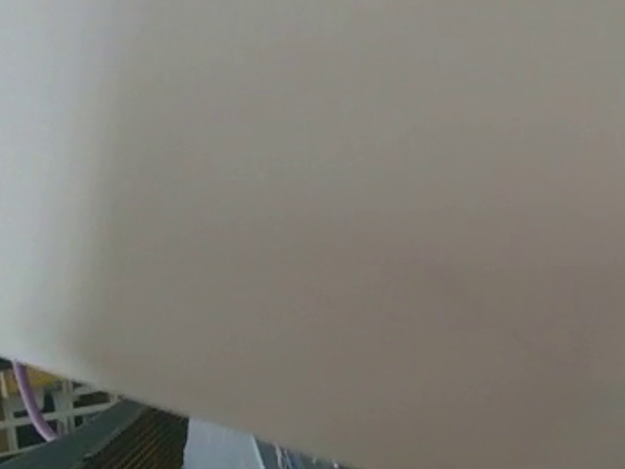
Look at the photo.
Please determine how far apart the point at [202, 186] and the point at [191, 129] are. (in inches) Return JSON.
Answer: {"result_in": 0.2}
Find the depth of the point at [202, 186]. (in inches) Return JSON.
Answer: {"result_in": 2.6}
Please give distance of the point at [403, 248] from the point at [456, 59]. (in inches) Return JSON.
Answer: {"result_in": 0.6}
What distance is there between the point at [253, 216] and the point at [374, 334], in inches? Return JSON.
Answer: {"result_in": 0.6}
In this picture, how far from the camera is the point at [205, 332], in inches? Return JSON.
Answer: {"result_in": 2.7}
